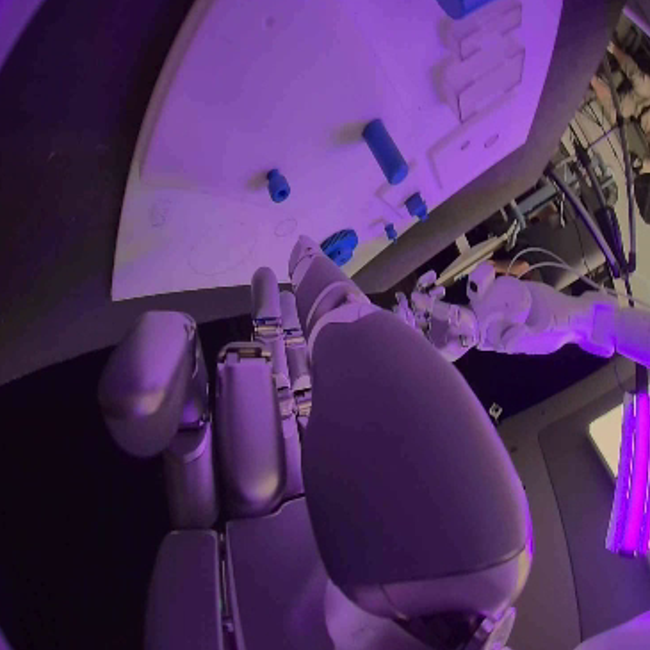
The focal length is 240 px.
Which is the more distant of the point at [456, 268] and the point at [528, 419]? The point at [528, 419].
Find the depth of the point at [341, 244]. Roughly 30 centimeters.
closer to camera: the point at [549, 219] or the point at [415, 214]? The point at [415, 214].
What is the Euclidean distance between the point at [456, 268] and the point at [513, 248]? Roughly 45 centimeters.
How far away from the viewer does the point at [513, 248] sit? Roughly 121 centimeters.
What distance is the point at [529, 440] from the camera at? Roughly 212 centimeters.
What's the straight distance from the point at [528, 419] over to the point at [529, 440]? Roughly 30 centimeters.
